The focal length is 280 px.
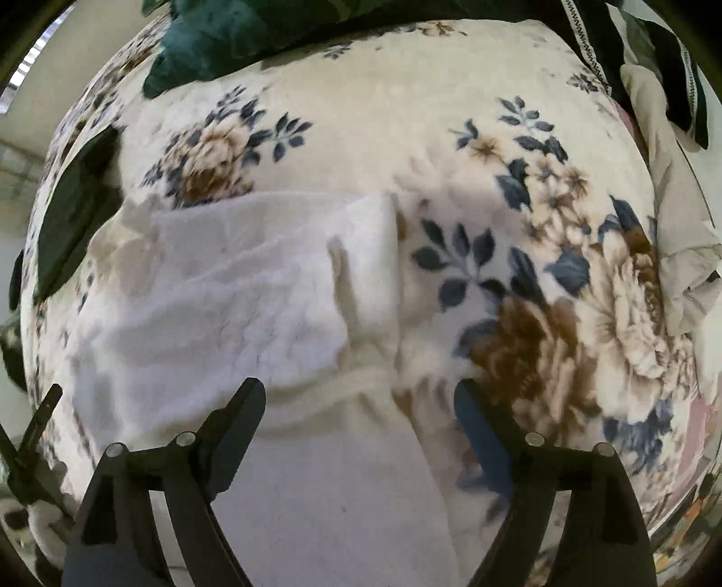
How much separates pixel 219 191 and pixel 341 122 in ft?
0.53

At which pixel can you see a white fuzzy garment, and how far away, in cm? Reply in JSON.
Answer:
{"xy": [216, 307], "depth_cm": 23.7}

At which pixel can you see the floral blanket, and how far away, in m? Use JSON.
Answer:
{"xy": [370, 118], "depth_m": 0.262}

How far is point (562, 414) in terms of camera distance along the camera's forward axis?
201mm

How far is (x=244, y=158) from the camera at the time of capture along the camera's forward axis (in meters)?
0.28

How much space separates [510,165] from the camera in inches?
9.12

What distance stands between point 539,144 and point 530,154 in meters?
0.03

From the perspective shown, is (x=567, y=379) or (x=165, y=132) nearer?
(x=567, y=379)

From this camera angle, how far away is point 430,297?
0.24 m

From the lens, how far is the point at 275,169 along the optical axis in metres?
0.27

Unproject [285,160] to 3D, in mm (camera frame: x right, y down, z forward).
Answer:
(-82, -161, 268)

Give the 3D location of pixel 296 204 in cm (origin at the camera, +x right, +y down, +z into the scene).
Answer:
(-6.0, -9.7, 25.0)

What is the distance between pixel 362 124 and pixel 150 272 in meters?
0.30

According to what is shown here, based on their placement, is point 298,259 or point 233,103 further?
point 233,103

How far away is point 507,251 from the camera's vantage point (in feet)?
0.74

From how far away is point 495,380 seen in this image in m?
0.22

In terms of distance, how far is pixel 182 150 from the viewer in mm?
283

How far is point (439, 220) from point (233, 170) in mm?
240
